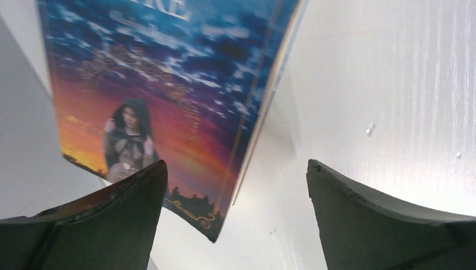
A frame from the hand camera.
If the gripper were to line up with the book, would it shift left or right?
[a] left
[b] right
a
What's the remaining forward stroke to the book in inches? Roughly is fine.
1 inch.
